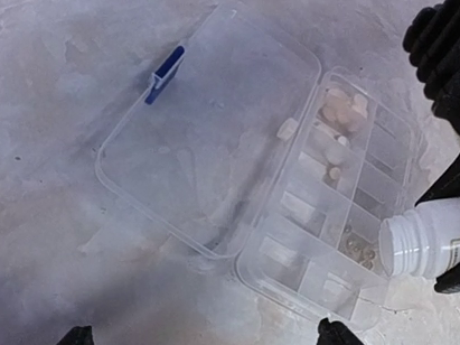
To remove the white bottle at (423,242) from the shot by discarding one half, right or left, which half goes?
Right

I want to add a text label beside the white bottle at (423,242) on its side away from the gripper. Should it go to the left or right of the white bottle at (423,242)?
Right

